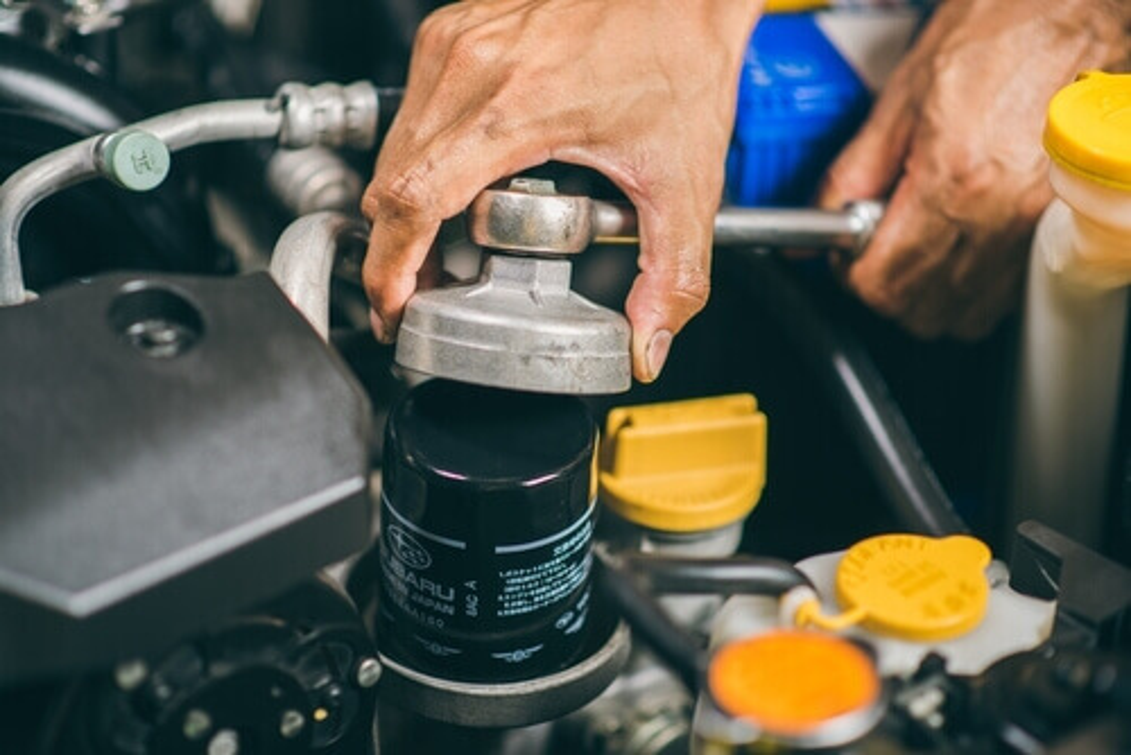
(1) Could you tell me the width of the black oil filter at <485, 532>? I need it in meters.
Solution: 0.063 m
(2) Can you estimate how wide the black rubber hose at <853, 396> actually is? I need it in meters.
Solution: 0.020 m
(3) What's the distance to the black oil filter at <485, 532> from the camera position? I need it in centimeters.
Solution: 60.5 cm
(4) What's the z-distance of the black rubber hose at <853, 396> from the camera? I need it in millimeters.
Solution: 774 mm
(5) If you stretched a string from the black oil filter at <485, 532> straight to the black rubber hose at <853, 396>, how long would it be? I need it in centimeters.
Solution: 21.8 cm
